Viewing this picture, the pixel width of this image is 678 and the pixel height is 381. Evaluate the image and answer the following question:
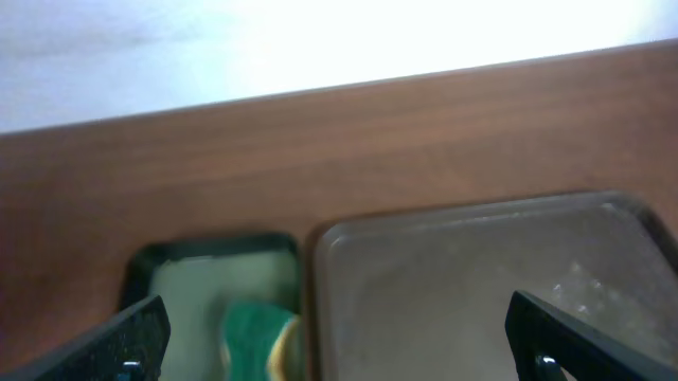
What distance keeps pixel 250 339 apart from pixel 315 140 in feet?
0.946

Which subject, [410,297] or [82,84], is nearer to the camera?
[410,297]

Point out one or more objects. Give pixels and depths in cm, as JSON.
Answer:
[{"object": "narrow black tray", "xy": [191, 280], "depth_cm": 39.7}, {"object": "green-and-yellow sponge", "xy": [254, 333], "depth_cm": 33.4}]

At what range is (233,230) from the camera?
434 millimetres

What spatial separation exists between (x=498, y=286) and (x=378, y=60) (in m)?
0.371

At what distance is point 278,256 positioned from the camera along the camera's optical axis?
0.409 meters

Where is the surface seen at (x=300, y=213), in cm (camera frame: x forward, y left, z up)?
(44.5, 5.1, -2.8)

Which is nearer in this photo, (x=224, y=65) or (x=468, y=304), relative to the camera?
(x=468, y=304)

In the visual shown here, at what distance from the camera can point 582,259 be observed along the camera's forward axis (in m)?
0.397

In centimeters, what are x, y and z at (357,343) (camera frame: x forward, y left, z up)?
(35.7, -1.8, -15.8)

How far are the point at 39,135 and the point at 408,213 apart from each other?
0.578m

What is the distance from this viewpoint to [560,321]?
0.074m

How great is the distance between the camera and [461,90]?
0.561m

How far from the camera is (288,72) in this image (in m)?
0.534

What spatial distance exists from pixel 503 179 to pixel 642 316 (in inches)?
8.15

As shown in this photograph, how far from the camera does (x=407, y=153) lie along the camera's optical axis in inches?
19.41

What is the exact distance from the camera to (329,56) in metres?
0.522

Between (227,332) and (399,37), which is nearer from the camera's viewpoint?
(227,332)
